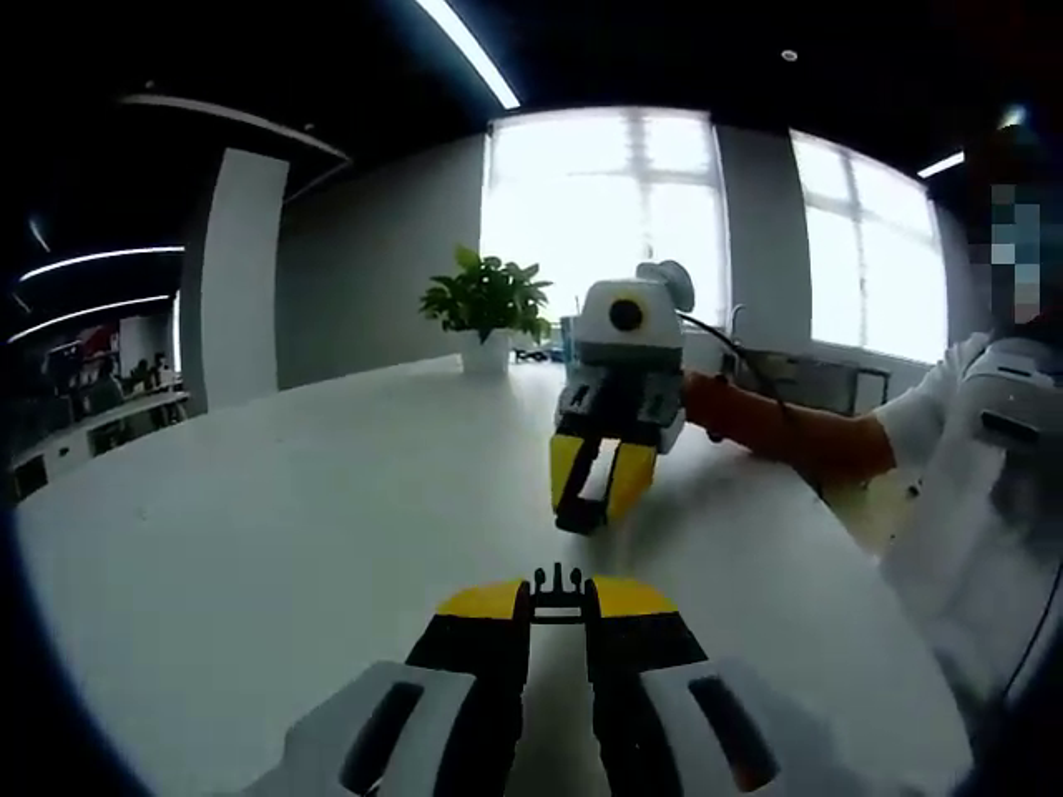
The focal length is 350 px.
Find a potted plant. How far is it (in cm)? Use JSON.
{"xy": [492, 298], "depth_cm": 86.7}
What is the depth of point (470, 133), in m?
2.07
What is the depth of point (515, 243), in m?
2.25
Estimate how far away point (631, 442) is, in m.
0.20
